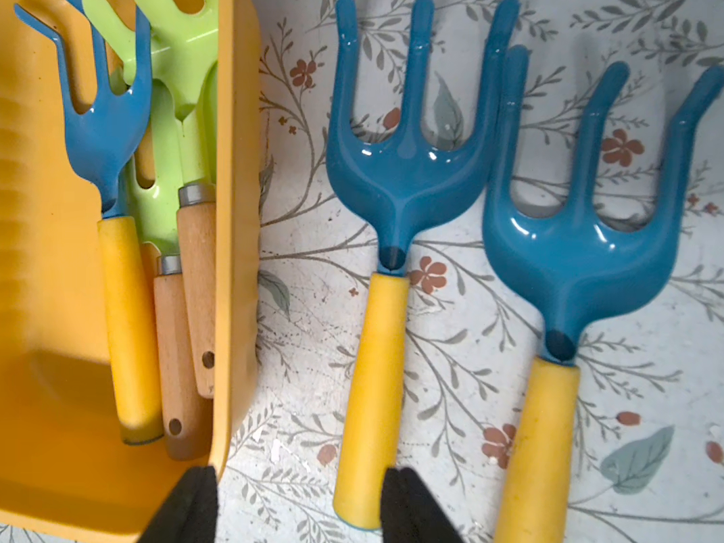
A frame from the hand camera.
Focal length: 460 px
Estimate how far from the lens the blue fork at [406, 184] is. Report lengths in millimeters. about 201 mm
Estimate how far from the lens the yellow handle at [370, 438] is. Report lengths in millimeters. about 198 mm
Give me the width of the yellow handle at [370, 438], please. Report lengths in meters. about 0.02 m
